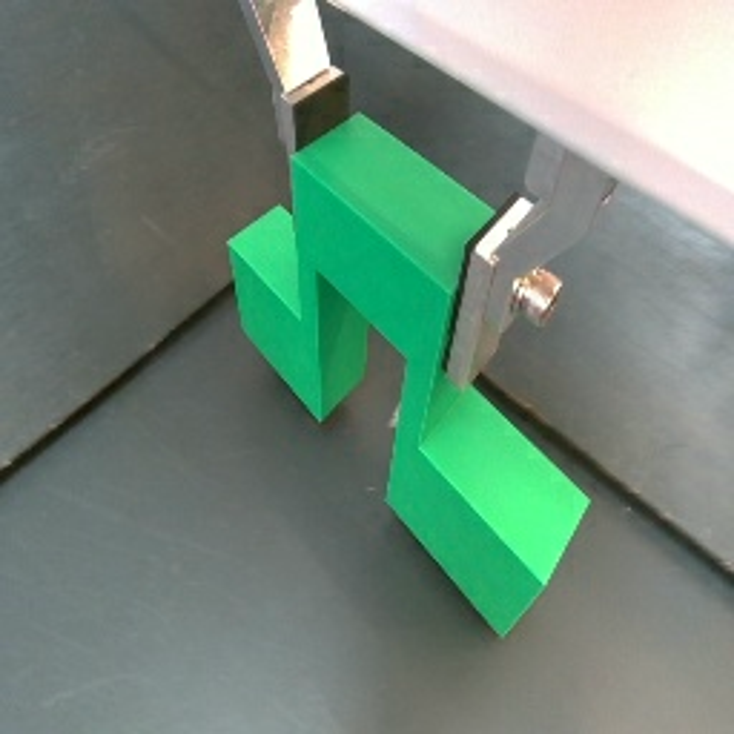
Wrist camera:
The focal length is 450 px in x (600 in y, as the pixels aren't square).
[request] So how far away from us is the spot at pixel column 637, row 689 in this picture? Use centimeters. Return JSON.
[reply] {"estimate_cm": 17.1}
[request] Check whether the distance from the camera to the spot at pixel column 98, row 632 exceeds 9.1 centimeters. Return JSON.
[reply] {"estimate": true}
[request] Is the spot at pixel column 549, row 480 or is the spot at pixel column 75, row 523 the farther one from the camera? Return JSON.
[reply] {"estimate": "spot at pixel column 75, row 523"}
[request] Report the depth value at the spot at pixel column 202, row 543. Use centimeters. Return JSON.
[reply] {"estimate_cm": 19.7}
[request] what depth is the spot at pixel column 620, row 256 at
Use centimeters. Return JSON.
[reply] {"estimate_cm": 20.7}
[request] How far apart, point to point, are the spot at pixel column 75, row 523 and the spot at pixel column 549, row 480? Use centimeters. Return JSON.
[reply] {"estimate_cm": 20.2}
